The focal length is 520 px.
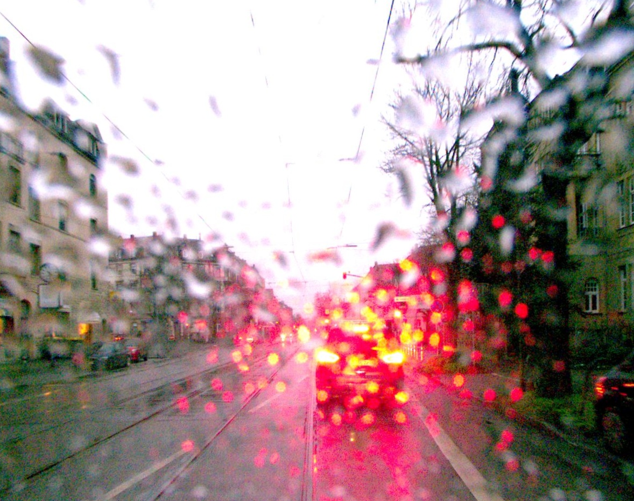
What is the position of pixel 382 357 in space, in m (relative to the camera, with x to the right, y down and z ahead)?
(1.30, 2.13, 10.17)

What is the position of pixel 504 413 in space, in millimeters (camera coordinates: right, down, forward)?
(3724, 3200, 9932)

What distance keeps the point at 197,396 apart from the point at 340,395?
13.2 feet

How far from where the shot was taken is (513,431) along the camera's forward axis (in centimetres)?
799

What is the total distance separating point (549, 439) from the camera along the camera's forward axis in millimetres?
7257

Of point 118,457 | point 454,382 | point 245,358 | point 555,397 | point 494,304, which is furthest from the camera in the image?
point 245,358

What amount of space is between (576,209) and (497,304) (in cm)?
608

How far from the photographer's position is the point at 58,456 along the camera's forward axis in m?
6.59

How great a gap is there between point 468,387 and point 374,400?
205 inches

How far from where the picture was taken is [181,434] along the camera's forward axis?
787 cm

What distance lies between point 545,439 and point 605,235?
2251cm

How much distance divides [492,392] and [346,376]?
15.6ft

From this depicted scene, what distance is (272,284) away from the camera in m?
52.7

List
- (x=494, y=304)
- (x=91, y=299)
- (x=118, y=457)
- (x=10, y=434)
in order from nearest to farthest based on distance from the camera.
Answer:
(x=118, y=457) < (x=10, y=434) < (x=494, y=304) < (x=91, y=299)

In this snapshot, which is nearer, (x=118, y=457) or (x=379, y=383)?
(x=118, y=457)

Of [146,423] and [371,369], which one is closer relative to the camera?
[146,423]

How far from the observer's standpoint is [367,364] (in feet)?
33.4

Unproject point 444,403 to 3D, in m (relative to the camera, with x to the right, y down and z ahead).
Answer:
(2.84, 3.37, 11.16)

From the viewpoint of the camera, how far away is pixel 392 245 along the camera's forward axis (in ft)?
133

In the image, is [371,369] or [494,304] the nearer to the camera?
[371,369]

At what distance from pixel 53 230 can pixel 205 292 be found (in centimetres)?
4034

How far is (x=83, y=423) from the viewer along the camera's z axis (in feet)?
29.6

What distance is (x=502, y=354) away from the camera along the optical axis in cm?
2411
